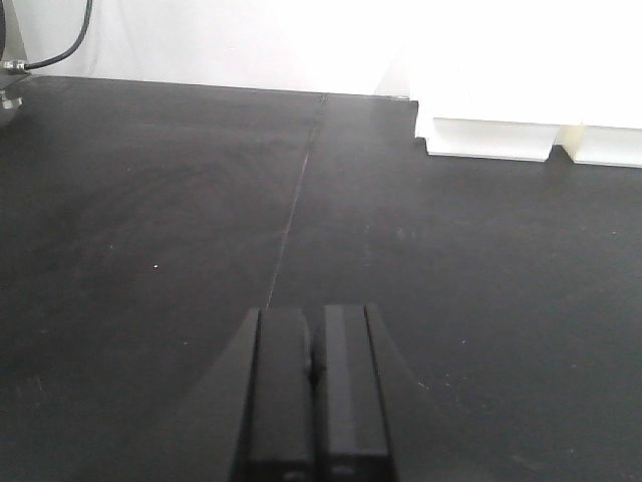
How far does the point at (579, 454) lie from the point of view of this shot (mm)?
261 mm
Please tell me the depth of the point at (495, 292) as seen from the camera. [mm]
367 mm
By what amount is the point at (334, 242) deeper than the point at (89, 448) (mm)?
158 mm
Between the point at (370, 277) and the point at (334, 242), how far is it (mm)?
51 mm
What's the depth of the point at (132, 53) in this frame (mm)?
759 mm
Which one is closer up, the point at (123, 382) or the point at (370, 277)?
The point at (123, 382)
